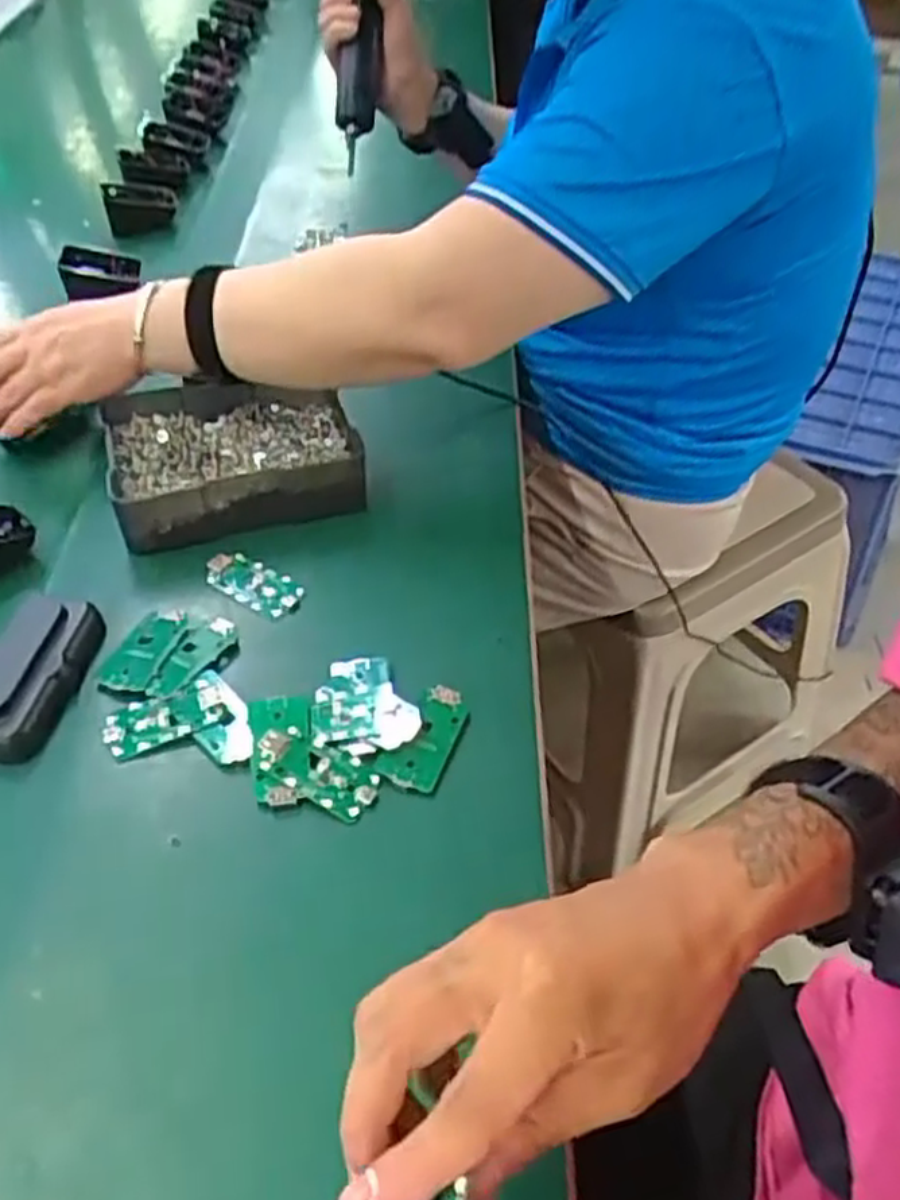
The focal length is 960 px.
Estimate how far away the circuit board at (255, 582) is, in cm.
59.2
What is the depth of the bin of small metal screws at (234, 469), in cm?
64.7
